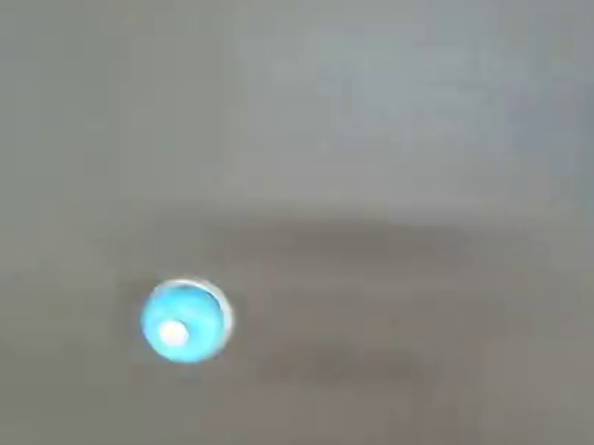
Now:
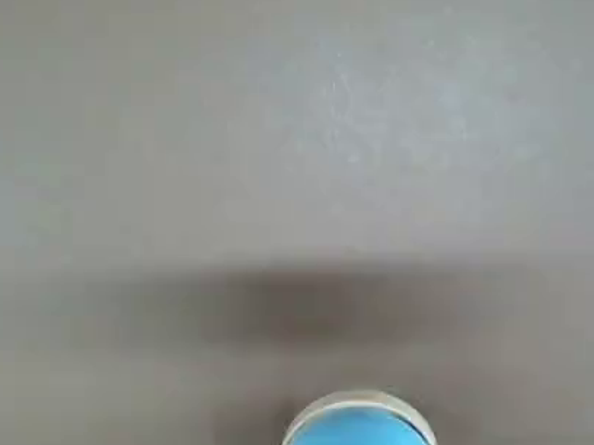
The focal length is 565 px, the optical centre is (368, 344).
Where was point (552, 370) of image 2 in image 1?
[287, 276]
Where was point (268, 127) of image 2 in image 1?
[148, 139]
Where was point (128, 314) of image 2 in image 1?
[76, 224]
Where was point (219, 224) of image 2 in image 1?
[123, 184]
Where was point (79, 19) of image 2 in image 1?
[58, 76]
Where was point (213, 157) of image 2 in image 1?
[121, 151]
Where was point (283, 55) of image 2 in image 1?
[156, 105]
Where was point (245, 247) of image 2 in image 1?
[135, 197]
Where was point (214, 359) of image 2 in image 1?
[118, 251]
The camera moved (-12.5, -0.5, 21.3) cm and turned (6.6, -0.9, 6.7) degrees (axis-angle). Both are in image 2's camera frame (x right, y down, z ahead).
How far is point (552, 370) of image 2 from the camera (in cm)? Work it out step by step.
In image 1: (287, 276)
Lens distortion: small
Without the rotation = (287, 276) rotated by (-6.6, 0.9, -6.7) degrees = (293, 351)
Disparity in x = 293 - 552 = -259 px
Pixels from centre = 293 - 368 = -75 px
Depth = (focal length × move right - pixels from centre × move ahead) / disparity = (565 × (-12.5) - (-75) × 21.3) / (-259) = (-7062.5 - (-1597.5)) / (-259) = -5465 / (-259) = 21.1 cm
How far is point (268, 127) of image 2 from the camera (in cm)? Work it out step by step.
In image 1: (148, 139)
Lens distortion: small
Without the rotation = (148, 139) rotated by (-6.6, 0.9, -6.7) degrees = (147, 236)
Disparity in x = 147 - 268 = -121 px
Pixels from centre = 147 - 368 = -221 px
Depth = (focal length × move right - pixels from centre × move ahead) / disparity = (565 × (-12.5) - (-221) × 21.3) / (-121) = (-7062.5 - (-4707.3)) / (-121) = -2355.2 / (-121) = 19.5 cm
